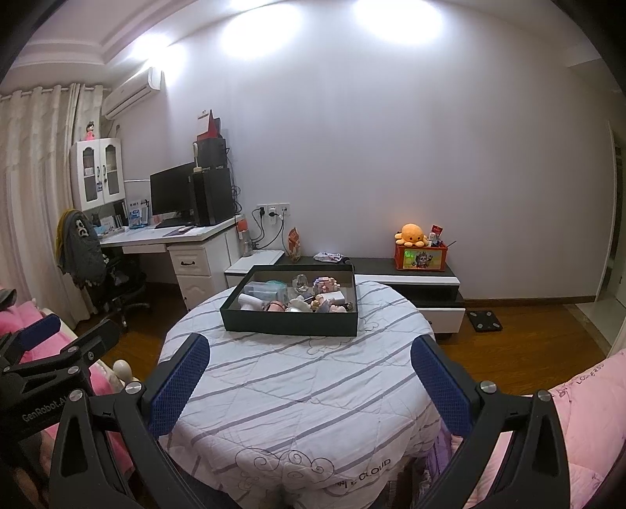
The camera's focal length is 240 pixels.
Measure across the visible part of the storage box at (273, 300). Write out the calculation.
Actual span ~ 30.5 cm
Opposite edges: (226, 300), (356, 300)
Span in pixels = 356 - 226 = 130 px
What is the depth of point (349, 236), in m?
1.641
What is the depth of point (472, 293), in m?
1.575
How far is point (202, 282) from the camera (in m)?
1.395
